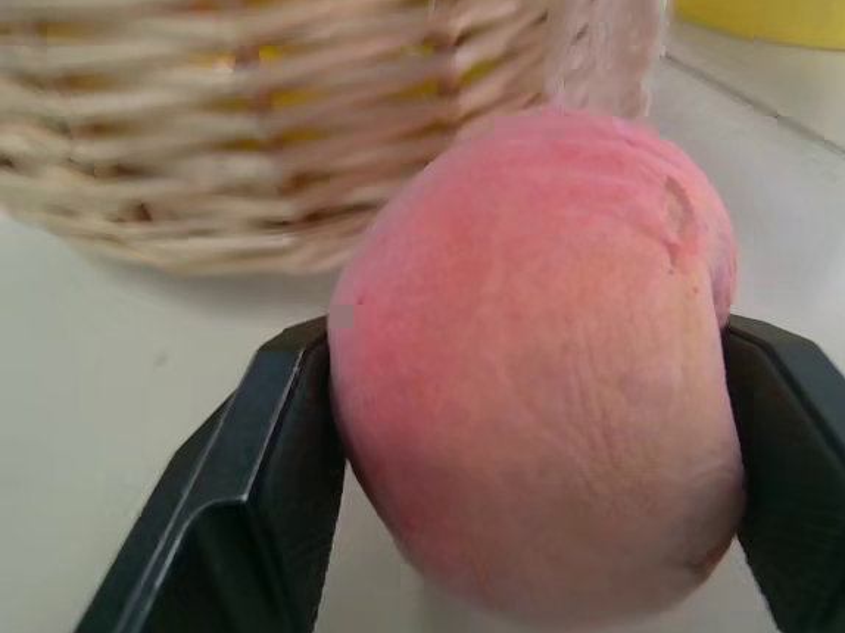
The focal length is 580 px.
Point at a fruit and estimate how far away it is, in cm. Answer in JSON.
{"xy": [539, 379], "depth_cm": 6.3}
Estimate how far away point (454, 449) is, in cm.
6.5
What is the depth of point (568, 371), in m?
0.062
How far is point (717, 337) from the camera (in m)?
0.069
